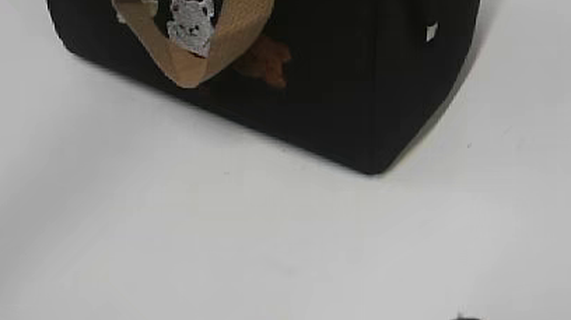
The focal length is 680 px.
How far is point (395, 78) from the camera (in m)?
0.41
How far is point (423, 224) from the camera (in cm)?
43.1
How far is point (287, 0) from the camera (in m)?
0.38
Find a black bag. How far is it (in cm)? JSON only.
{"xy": [336, 37], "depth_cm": 38.3}
